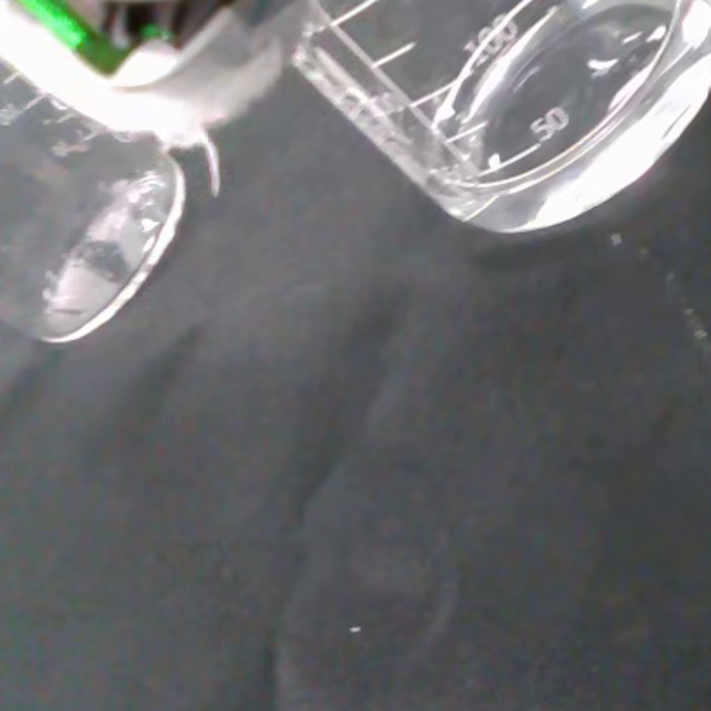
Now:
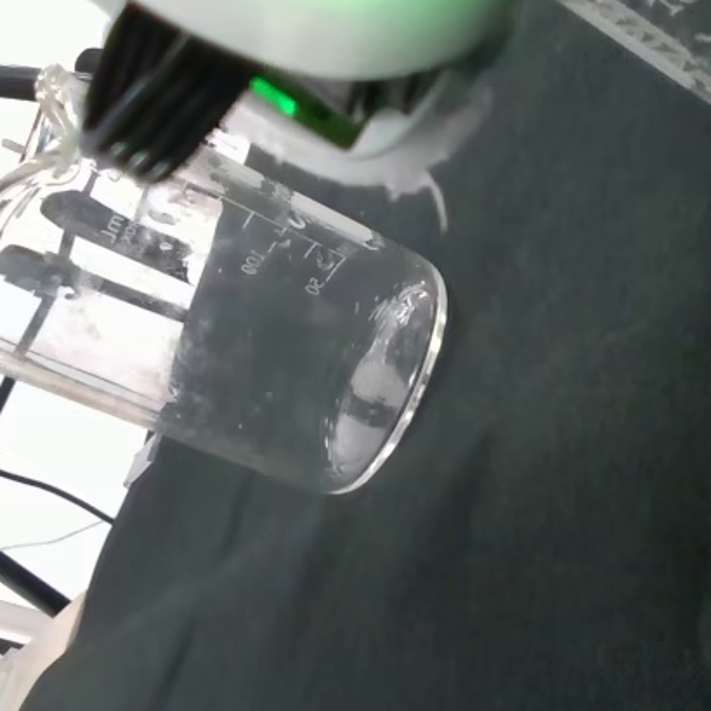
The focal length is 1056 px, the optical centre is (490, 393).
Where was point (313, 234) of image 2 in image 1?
[68, 109]
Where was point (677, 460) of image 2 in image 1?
[323, 394]
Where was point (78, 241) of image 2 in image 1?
out of view
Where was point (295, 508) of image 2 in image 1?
[4, 339]
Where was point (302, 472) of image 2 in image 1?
[17, 313]
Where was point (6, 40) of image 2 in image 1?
out of view
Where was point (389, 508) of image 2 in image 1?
[96, 365]
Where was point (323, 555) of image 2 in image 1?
[26, 389]
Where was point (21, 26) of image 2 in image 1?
out of view
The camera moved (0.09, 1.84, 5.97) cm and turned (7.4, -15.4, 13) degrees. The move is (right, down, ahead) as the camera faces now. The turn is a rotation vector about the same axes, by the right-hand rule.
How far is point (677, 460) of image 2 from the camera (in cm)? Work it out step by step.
Match in image 1: (323, 394)
Lens distortion: small
Corrected for the turn = (323, 394) rotated by (-7.4, 15.4, -13) degrees = (627, 536)
Parallax in y = 536 - 460 = 76 px
Pixels from centre = 536 - 393 = 143 px
Depth = (focal length · move down - pixels from centre · move ahead) / parallax = (1056 · 1.84 - 143 · 5.97) / 76 = (1943.04 - 853.71) / 76 = 1089.33 / 76 = 14.3 cm
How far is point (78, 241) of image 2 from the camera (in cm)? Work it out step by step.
Match in image 1: out of view, so can't triangulate
Depth ≈ 21.1 cm
